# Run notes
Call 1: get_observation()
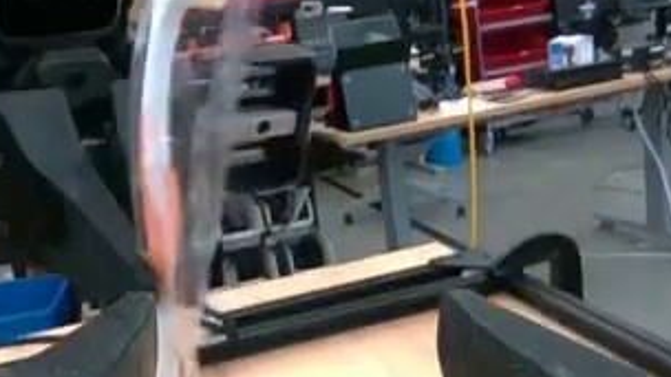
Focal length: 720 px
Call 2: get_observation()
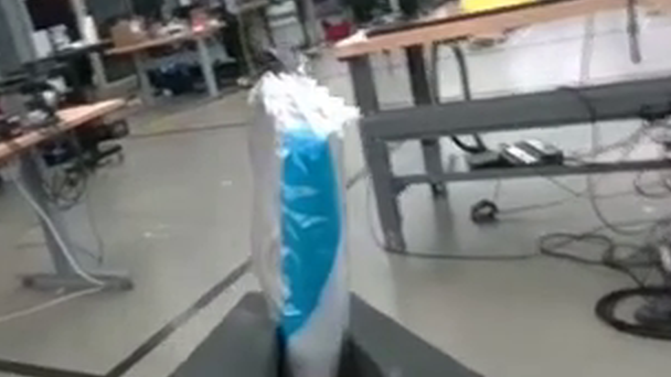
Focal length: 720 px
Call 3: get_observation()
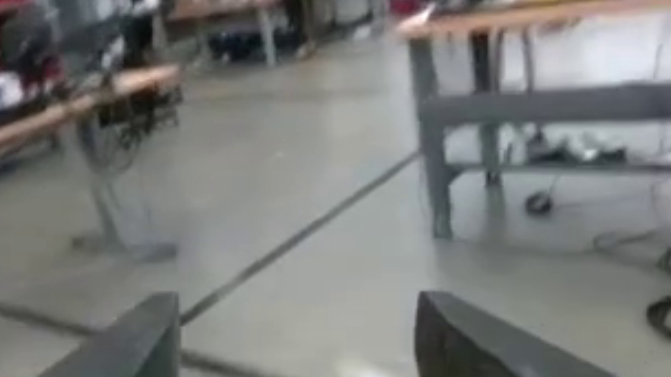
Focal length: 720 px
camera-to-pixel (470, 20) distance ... 2.325 metres
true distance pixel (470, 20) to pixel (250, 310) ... 1.199 metres
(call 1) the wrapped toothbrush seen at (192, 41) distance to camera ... 0.149 metres
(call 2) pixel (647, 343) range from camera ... 1.955 metres
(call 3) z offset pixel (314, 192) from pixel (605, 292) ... 1.257 metres
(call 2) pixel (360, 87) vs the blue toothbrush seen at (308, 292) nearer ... The blue toothbrush seen at (308, 292)
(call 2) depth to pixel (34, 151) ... 2.791 metres
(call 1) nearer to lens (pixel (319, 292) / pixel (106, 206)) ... Pixel (106, 206)
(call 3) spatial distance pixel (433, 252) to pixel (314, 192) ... 0.955 metres
